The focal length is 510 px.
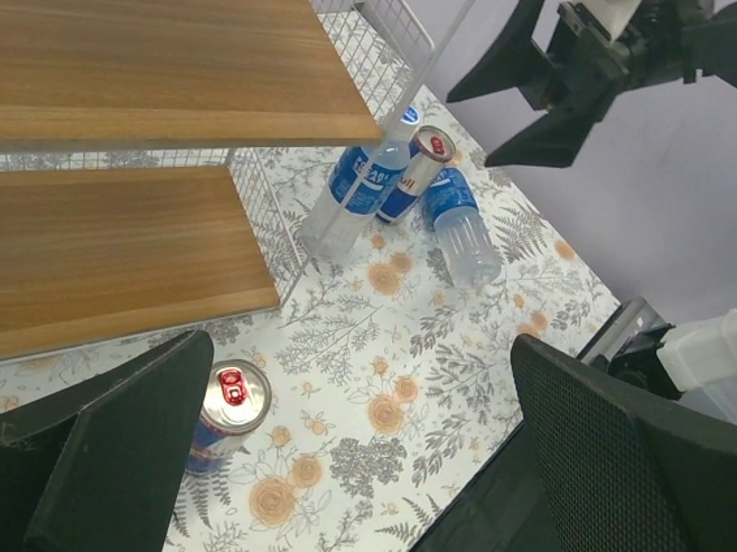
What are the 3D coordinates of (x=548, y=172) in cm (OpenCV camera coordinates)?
(30.8, -17.7, 87.5)

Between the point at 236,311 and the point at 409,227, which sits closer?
the point at 236,311

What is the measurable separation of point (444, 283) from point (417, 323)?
0.085 m

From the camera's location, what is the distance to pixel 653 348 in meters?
0.552

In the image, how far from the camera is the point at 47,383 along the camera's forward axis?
0.411 meters

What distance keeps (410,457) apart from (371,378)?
0.090 m

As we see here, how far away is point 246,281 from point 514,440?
1.162ft

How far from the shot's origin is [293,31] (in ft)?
1.235

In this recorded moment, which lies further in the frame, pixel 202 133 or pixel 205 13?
pixel 205 13

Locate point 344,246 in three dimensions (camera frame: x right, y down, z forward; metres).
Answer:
(-0.028, -0.034, 0.590)

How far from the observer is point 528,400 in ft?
0.435

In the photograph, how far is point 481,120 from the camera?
0.913 meters

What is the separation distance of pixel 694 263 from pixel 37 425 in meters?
0.889

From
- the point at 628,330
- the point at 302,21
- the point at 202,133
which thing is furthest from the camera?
the point at 628,330

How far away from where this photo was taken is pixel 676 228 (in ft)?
2.541

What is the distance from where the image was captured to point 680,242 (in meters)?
0.778

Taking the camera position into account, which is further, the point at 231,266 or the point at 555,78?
the point at 231,266

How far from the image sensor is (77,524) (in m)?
0.082

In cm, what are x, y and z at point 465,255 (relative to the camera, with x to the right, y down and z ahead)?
(12.3, -2.5, 64.9)

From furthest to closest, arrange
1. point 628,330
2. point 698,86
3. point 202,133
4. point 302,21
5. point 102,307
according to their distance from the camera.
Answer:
1. point 628,330
2. point 698,86
3. point 102,307
4. point 302,21
5. point 202,133

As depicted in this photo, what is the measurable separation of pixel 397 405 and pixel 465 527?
0.136 metres

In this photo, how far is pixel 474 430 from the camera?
57.2cm

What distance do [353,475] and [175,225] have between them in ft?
1.011
